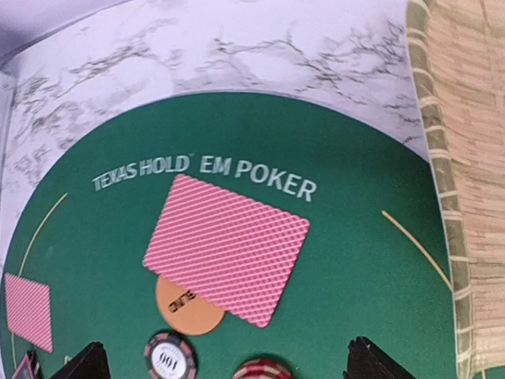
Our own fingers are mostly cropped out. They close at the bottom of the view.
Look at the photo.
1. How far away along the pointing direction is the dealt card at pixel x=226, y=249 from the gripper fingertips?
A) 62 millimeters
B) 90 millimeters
B
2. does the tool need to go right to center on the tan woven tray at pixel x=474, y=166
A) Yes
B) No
A
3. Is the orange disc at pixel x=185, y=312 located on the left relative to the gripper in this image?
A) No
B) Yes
B
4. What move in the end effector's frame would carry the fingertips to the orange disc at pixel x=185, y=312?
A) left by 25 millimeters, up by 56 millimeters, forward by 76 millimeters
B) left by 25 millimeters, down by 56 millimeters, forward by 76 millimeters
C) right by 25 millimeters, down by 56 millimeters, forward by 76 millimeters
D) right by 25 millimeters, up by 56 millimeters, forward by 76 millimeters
B
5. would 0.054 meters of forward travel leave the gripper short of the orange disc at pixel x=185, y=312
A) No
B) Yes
B
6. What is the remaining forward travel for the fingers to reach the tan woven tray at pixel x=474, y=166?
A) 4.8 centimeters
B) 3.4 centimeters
A
